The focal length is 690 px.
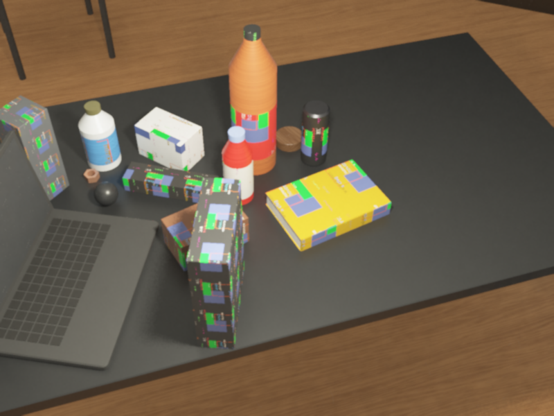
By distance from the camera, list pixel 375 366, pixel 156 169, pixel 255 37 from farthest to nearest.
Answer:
1. pixel 375 366
2. pixel 156 169
3. pixel 255 37

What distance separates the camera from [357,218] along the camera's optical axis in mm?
1292

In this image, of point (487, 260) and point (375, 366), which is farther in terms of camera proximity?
point (375, 366)

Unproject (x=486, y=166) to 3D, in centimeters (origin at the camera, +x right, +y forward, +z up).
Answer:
(43.1, 143.0, 8.6)

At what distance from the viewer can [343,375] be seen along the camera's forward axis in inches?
76.89

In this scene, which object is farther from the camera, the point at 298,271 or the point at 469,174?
the point at 469,174

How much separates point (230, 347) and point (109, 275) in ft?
0.847

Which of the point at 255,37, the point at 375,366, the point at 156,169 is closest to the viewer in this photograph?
the point at 255,37

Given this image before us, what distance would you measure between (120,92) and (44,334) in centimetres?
184.5

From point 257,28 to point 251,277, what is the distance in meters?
0.437

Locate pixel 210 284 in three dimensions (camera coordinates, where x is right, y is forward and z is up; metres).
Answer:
(-0.096, 1.004, -0.111)

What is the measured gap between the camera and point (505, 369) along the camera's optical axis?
1970 mm

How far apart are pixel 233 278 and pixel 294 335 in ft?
0.565

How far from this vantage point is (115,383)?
1.092 meters

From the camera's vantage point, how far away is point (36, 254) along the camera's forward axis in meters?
1.241

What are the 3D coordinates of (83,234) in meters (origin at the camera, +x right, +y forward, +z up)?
(-0.356, 1.276, -0.048)

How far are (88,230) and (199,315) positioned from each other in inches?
13.33

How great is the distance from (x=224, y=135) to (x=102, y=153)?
0.263 meters

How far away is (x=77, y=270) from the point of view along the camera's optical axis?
4.000 feet

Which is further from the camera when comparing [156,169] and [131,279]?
[156,169]

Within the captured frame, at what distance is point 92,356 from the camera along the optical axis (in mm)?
1102

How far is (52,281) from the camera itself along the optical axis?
1.202 meters

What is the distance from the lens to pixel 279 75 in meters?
1.636
